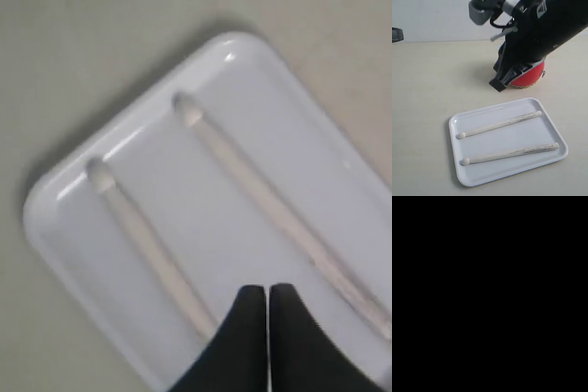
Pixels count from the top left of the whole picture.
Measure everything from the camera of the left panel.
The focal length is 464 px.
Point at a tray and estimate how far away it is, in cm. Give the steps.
Position in the image: (225, 227)
Opposite edges: (128, 362), (365, 162)
Size in pixels = √((365 − 128)² + (362 − 162)²) = 310 px
Actual size ≈ 20.5 cm
Distance from the camera = focal length × actual size / size in pixels = 464 × 20.5 / 310 = 30.7 cm
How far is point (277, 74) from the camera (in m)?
0.323
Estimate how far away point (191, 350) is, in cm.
30.2
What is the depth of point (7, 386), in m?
0.289
